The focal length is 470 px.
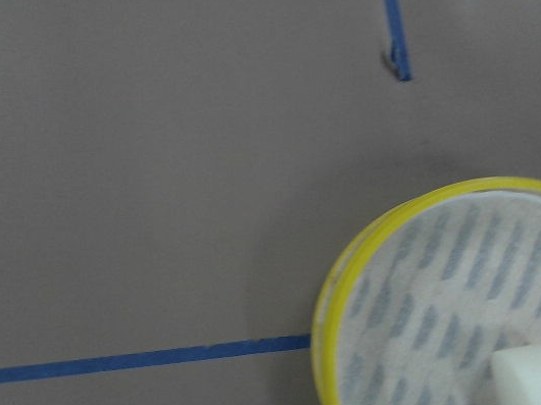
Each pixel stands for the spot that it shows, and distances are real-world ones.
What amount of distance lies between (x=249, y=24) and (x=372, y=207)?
0.17 m

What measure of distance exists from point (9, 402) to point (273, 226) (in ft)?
0.73

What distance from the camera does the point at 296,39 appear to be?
14.21 inches

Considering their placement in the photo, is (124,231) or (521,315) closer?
(521,315)

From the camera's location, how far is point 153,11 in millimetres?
365

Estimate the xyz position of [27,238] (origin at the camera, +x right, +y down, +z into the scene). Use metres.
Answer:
(-0.178, 0.026, 0.346)

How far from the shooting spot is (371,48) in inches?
14.13

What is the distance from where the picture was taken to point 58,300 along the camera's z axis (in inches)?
13.37

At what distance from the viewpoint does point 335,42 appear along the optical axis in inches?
14.18

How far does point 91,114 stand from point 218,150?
3.93 inches

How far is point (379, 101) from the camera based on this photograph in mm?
353

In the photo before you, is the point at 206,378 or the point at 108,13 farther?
the point at 108,13

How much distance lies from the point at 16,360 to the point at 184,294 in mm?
128

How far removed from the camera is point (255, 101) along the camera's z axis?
0.35 m

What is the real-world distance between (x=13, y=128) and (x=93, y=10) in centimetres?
10.8

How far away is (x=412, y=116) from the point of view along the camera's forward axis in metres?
0.35

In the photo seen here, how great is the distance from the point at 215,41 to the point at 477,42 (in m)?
0.20

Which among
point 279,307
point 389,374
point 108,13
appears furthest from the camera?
point 108,13

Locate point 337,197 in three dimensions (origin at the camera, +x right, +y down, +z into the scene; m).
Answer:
(0.048, -0.004, 0.344)

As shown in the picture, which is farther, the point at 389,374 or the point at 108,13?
the point at 108,13

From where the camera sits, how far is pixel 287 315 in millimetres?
336

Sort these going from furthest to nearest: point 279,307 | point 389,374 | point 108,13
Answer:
point 108,13, point 279,307, point 389,374

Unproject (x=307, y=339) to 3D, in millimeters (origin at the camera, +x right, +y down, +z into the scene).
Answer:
(26, 96, 333)
